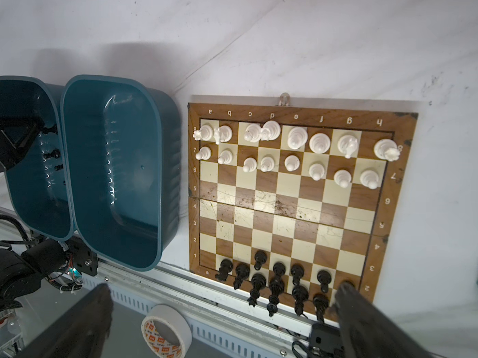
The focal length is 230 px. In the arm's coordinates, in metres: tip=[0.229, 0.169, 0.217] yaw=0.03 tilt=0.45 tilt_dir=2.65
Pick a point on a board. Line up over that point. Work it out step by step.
Board: at (319, 226)
Where the gripper would land: (283, 174)
Error right in the image ~ 0.044 m
Error up in the image ~ -0.054 m
Image right, in the arm's axes = (cos(yaw), sin(yaw)) = (cos(0.03), sin(0.03)) = (1.000, 0.030)
Image up, in the arm's axes = (-sin(yaw), cos(yaw)) = (-0.030, 1.000)
Move = error right * image right + error up * image up = 0.044 * (1.000, 0.030) + (-0.054) * (-0.030, 1.000) = (0.046, -0.053) m
Target = tip + move = (0.229, 0.169) + (0.046, -0.053) = (0.275, 0.116) m
Length of the move = sqrt(0.046**2 + (-0.053)**2) = 0.070 m
Lined up to begin with (within 0.02 m)? 0.070 >= 0.02, so no
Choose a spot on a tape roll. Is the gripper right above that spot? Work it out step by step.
Tape roll: at (162, 334)
Where the gripper would land: (283, 174)
Error right in the image ~ -0.210 m
Error up in the image ~ -0.329 m
Image right, in the arm's axes = (cos(yaw), sin(yaw)) = (cos(0.03), sin(0.03)) = (1.000, 0.030)
Image up, in the arm's axes = (-sin(yaw), cos(yaw)) = (-0.030, 1.000)
Move = error right * image right + error up * image up = -0.210 * (1.000, 0.030) + (-0.329) * (-0.030, 1.000) = (-0.200, -0.335) m
Target = tip + move = (0.229, 0.169) + (-0.200, -0.335) = (0.029, -0.166) m
Length of the move = sqrt((-0.200)**2 + (-0.335)**2) = 0.390 m
Lined up (within 0.02 m)? 0.390 >= 0.02, so no
